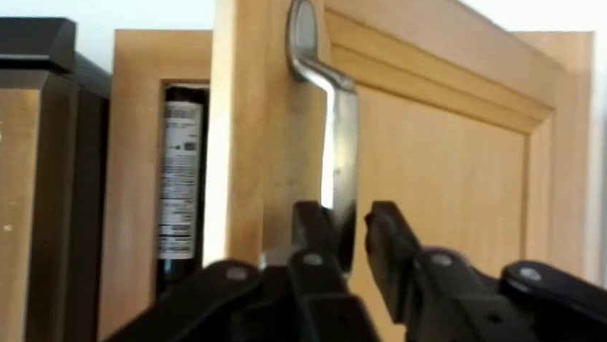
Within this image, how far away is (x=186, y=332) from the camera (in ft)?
0.32

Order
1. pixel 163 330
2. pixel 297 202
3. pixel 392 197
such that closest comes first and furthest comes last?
pixel 163 330 < pixel 297 202 < pixel 392 197

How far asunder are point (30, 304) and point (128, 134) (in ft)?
0.52

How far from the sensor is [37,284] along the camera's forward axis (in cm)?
35.3

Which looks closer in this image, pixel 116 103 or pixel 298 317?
pixel 298 317

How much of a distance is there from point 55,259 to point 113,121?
125mm

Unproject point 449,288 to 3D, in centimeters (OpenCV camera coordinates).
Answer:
(3.1, 2.6, 11.8)

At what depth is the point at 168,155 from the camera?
46.1 cm

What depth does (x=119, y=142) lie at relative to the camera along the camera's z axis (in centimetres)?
43.8

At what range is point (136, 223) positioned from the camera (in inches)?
17.33

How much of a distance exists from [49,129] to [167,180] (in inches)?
4.83

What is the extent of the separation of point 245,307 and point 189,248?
37.0cm

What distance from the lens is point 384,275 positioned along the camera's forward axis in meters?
0.16

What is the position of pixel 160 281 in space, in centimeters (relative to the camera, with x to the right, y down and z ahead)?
(-12.7, 9.8, 45.7)

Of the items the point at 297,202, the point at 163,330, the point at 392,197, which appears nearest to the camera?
the point at 163,330

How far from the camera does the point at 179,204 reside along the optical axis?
467 mm

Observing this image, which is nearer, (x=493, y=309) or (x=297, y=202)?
(x=493, y=309)

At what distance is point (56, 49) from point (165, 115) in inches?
4.45

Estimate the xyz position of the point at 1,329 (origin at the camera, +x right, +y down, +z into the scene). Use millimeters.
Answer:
(-202, 106, 334)

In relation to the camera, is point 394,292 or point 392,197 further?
point 392,197

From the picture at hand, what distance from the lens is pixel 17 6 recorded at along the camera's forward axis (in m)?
0.76

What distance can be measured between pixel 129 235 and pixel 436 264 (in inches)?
14.13

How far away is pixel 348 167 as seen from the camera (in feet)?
0.55
